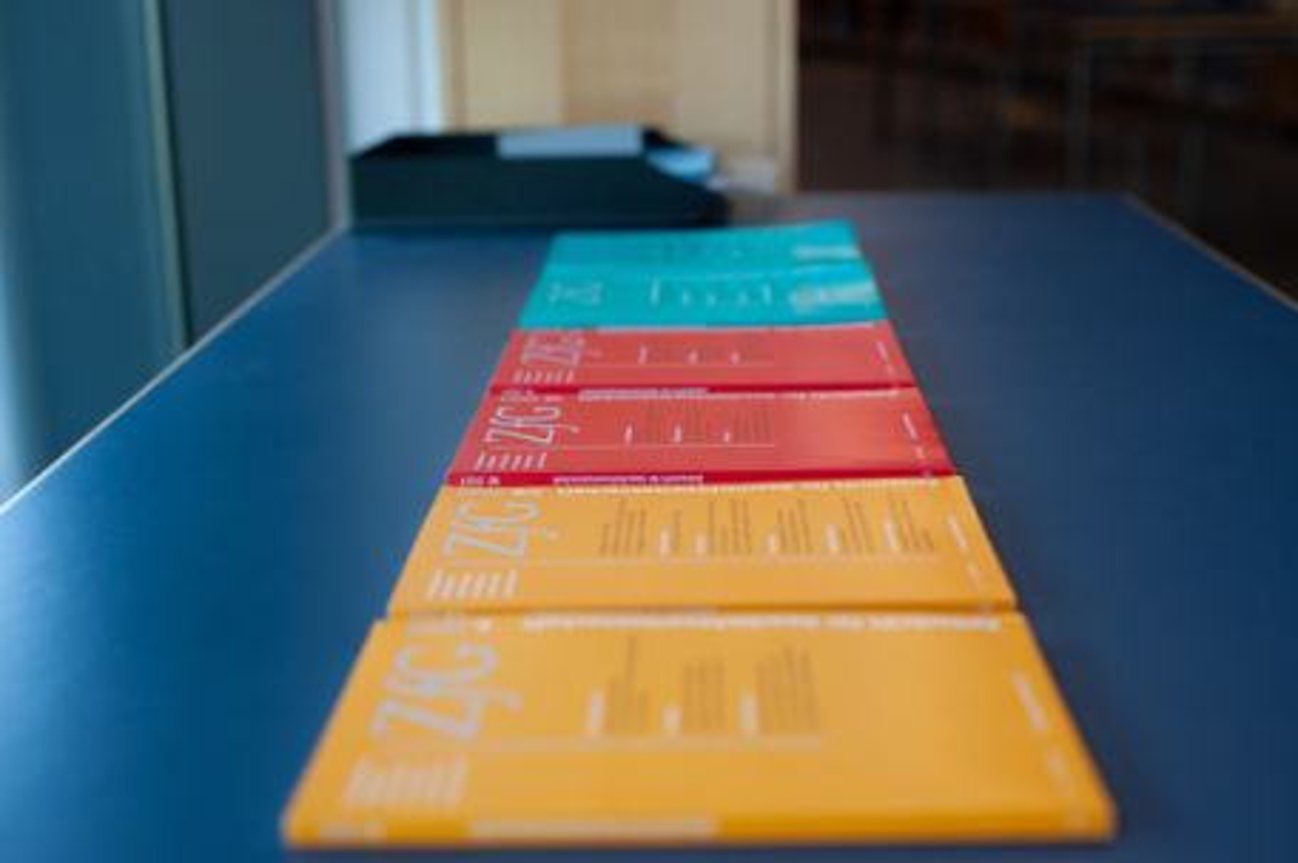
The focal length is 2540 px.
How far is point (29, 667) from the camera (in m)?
1.00
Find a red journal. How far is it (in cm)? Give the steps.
Position in the image: (695, 437)
Opposite edges: (462, 448), (935, 431)
Size in pixels = sqrt((935 - 462)^2 + (448 - 431)^2) = 473 px
Real size: about 22.7 cm
Depth = focal length * real size / size in pixels = 2540 * 22.7 / 473 = 121.9 cm
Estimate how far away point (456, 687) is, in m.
0.96
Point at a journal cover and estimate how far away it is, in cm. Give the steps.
Position in the image: (701, 733)
Opposite edges: (320, 744), (1071, 733)
Size in pixels = sqrt((1071 - 320)^2 + (744 - 733)^2) = 751 px
Real size: about 27.4 cm
Depth = focal length * real size / size in pixels = 2540 * 27.4 / 751 = 92.7 cm
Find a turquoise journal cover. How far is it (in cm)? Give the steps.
Position in the image: (704, 297)
Opposite edges: (528, 303), (878, 294)
Size in pixels = sqrt((878 - 528)^2 + (303 - 294)^2) = 350 px
Real size: about 20.8 cm
Depth = focal length * real size / size in pixels = 2540 * 20.8 / 350 = 150.9 cm
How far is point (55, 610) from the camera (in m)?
1.05
